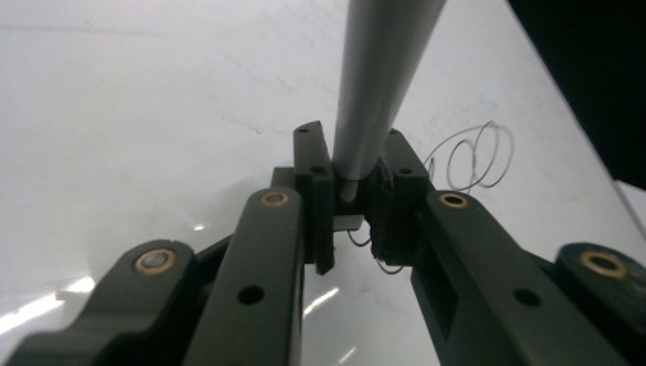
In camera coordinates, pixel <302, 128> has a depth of 0.11 m.
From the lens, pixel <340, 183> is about 0.09 m away.
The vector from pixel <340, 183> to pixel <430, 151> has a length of 0.10 m.
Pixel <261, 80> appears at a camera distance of 0.14 m.
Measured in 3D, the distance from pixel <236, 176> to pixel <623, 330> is 0.11 m.
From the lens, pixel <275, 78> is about 0.14 m away.
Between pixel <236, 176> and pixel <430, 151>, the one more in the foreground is pixel <236, 176>.
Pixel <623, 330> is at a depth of 0.05 m.
